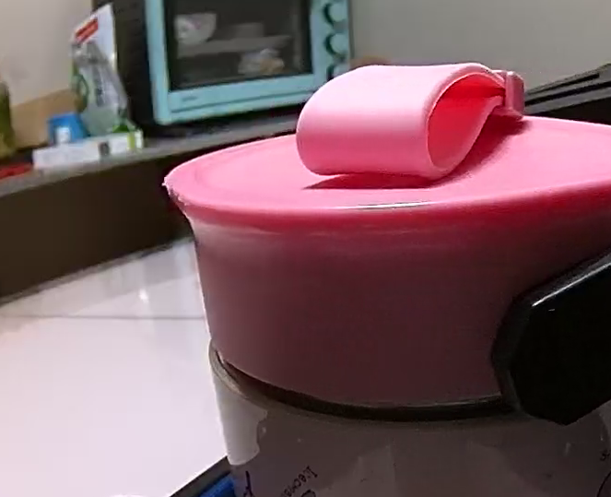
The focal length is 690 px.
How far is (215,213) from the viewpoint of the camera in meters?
0.089

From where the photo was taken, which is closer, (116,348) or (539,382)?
(539,382)

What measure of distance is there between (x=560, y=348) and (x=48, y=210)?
4.026ft

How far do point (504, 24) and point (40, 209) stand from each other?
87.6cm

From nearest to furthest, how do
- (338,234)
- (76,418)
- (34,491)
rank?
1. (338,234)
2. (34,491)
3. (76,418)

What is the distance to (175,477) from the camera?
0.910 ft

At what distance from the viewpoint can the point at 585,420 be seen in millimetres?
89

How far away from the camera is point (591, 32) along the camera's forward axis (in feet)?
3.279

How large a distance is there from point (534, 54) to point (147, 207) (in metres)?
0.766

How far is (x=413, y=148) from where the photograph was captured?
8.7cm

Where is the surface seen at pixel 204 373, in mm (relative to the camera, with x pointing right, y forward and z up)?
(-57, 372, -67)

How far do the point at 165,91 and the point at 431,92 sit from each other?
1110mm

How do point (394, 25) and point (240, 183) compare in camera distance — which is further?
point (394, 25)

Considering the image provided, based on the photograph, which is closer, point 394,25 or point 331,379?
point 331,379

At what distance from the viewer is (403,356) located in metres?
0.084

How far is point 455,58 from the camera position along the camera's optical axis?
120.5 cm

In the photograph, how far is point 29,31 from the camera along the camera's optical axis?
1225mm

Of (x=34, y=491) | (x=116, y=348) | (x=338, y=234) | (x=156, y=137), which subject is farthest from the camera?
(x=156, y=137)

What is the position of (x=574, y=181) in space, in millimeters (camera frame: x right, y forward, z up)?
(35, 85, 9)

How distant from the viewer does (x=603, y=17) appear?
97.8 centimetres

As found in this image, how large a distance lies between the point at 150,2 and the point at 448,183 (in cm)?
112.1

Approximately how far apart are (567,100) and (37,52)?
1277mm

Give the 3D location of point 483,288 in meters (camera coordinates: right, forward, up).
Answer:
(0.021, 0.081, -0.005)
